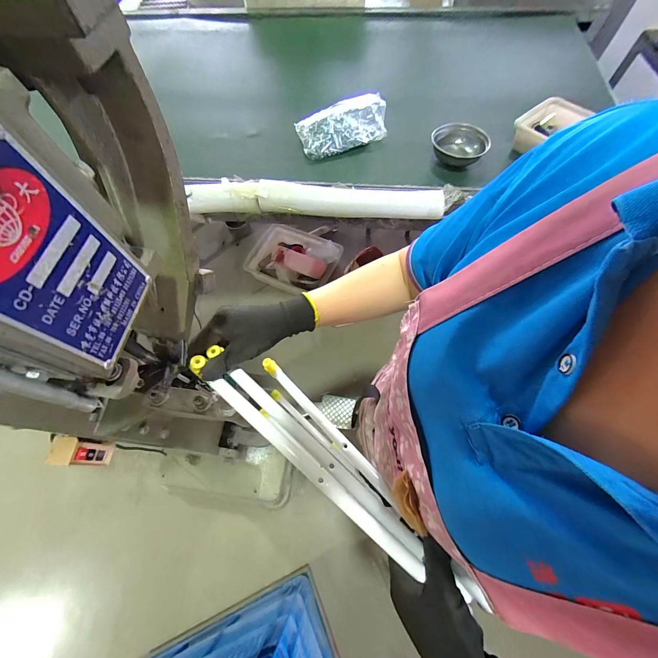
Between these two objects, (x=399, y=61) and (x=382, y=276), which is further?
(x=399, y=61)

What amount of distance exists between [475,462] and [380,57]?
155.0 cm

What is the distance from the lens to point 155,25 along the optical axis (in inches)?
49.51

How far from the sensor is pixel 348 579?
1.167 meters

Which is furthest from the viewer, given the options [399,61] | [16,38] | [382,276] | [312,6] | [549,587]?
[312,6]

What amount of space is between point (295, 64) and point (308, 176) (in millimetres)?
781

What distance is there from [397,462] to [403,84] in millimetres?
1363

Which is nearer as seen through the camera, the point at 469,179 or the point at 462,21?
the point at 469,179

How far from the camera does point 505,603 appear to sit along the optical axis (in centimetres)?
18.7

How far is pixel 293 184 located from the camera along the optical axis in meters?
0.818

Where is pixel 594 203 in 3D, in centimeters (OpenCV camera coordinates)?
(15.9, -7.5, 17.9)

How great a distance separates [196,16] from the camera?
139.9 cm

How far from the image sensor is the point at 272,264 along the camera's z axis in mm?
1707

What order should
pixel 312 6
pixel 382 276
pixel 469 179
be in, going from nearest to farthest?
pixel 382 276 < pixel 469 179 < pixel 312 6

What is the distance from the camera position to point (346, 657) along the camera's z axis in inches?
41.79

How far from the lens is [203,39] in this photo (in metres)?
1.364

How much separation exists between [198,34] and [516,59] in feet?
4.608

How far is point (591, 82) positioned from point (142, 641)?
2877 mm

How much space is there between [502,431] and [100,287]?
0.842ft

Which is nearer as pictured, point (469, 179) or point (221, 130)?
point (469, 179)

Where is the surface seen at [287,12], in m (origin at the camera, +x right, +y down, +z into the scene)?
(-0.210, -1.597, 1.511)

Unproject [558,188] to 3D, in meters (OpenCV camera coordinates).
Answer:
(0.151, -0.093, 0.198)

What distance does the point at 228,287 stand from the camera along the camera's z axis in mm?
2220
